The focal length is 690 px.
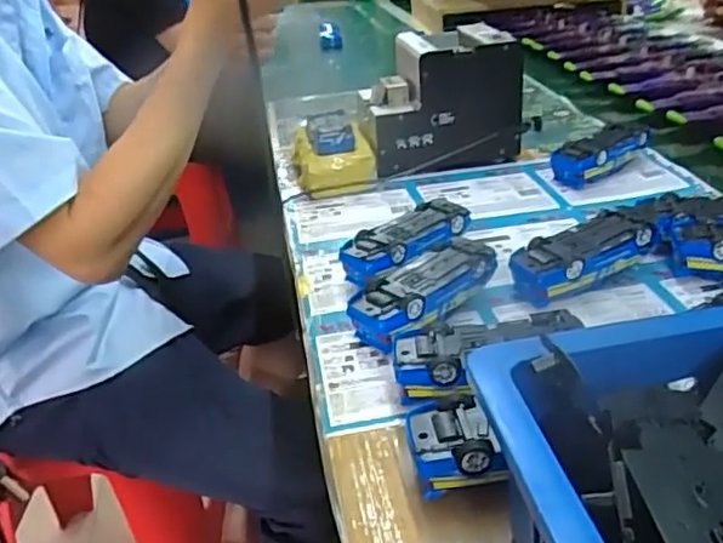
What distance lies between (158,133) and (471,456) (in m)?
0.44

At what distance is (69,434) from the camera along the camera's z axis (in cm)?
78.7

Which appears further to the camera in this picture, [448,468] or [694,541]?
[448,468]

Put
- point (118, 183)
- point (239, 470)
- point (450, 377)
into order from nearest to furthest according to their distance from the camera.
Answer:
point (450, 377)
point (118, 183)
point (239, 470)

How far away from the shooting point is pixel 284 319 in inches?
43.75

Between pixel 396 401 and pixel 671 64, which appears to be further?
pixel 671 64

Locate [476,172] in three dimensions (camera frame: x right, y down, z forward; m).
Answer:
(0.140, -0.121, 0.844)

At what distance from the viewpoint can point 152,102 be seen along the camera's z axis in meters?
0.65

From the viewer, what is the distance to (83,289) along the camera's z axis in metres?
0.82

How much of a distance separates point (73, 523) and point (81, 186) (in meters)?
0.93

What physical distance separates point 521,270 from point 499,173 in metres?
0.29

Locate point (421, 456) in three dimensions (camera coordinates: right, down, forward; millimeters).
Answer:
(33, 103, 384)

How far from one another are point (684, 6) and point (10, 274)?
5.173 ft

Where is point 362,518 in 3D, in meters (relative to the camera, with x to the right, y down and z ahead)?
(0.000, 0.140, 0.391)

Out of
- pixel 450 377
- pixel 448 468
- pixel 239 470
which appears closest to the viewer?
pixel 448 468

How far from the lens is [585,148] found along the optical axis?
769 mm

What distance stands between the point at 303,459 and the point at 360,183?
1.046 ft

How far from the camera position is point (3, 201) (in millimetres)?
598

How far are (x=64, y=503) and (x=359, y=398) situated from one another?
1054 mm

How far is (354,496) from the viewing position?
0.40 m

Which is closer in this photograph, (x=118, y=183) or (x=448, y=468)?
(x=448, y=468)

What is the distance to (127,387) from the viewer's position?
77.8cm

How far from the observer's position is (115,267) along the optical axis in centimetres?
66.8
